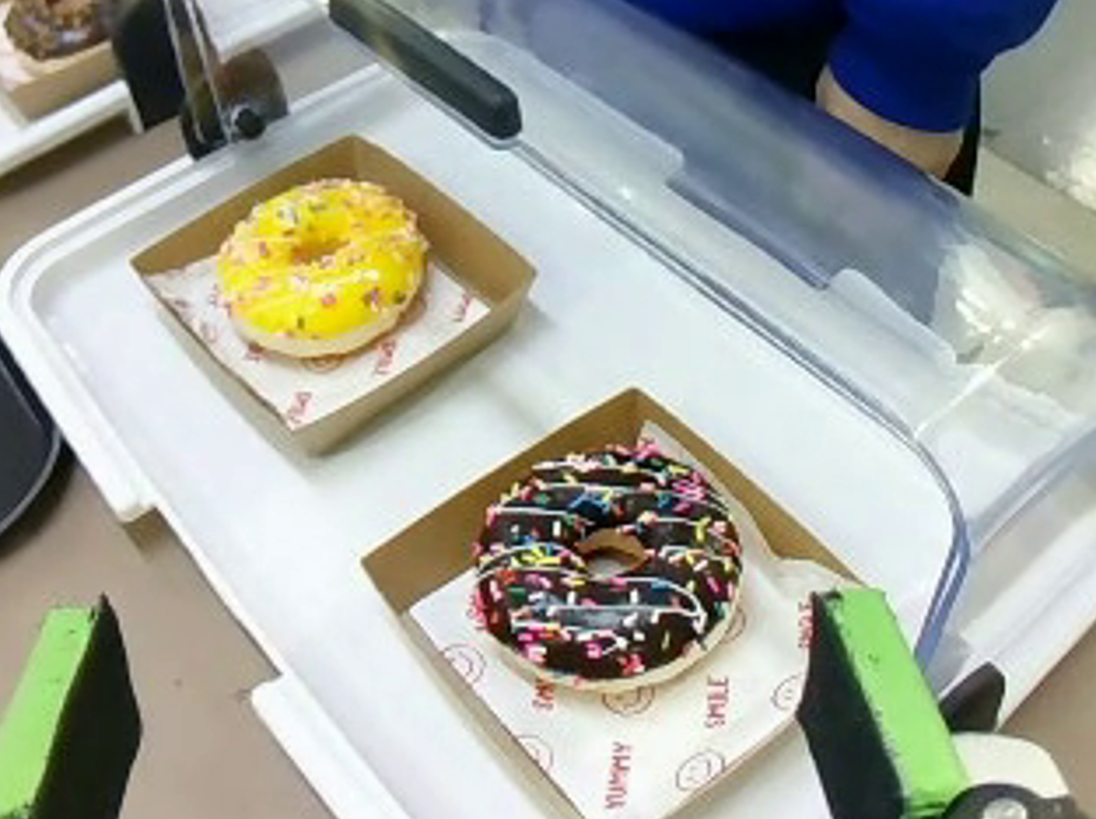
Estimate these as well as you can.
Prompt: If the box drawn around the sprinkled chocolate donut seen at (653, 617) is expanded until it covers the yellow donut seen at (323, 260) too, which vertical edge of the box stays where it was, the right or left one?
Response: right

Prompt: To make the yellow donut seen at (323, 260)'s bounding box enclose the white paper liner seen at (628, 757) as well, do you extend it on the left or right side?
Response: right

